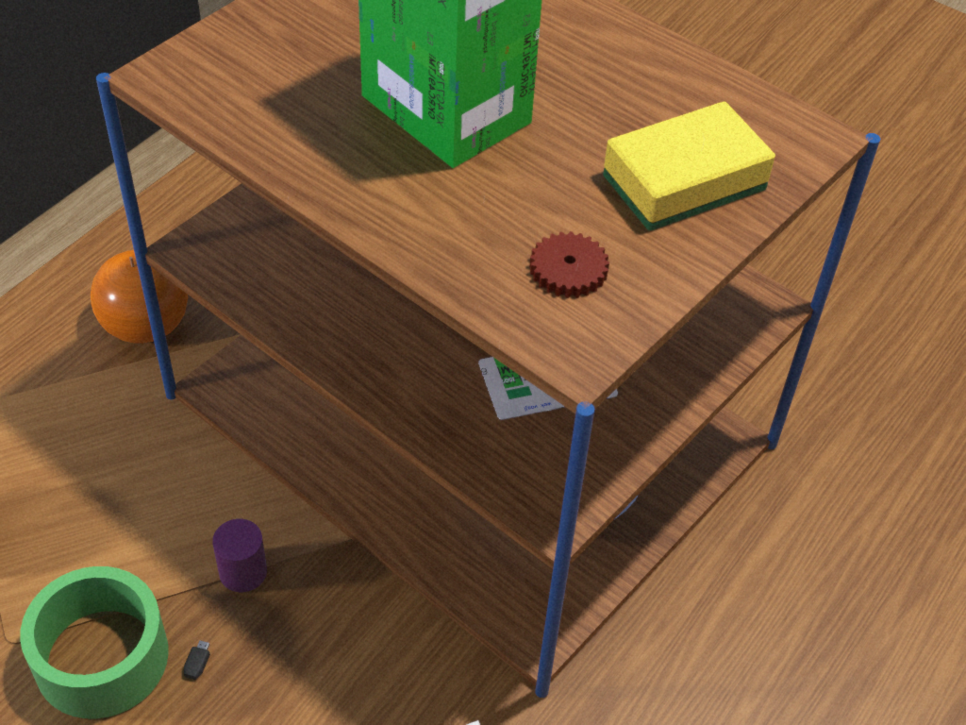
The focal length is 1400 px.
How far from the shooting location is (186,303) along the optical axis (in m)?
1.189

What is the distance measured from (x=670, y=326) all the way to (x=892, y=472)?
0.437 meters

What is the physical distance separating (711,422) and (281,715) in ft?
1.379

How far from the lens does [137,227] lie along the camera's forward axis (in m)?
1.008

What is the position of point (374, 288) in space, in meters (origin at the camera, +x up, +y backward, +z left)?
(0.054, -1.019, 0.079)

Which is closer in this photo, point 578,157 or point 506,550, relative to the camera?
point 578,157

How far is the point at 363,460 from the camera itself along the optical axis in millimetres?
1119

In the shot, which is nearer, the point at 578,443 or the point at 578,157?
the point at 578,443

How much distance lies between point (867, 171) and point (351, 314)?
0.367m

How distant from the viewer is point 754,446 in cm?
114.3

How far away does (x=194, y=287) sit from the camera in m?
1.013

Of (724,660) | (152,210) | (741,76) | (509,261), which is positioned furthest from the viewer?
(152,210)

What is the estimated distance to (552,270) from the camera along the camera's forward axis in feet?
2.638

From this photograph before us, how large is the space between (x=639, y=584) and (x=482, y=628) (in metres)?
0.126

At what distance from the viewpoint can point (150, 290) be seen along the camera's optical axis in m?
1.060

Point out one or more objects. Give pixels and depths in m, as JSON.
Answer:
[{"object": "sponge", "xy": [688, 165], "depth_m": 0.833}]

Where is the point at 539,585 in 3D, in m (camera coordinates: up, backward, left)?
(-0.167, -1.052, -0.042)

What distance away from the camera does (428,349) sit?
984 millimetres
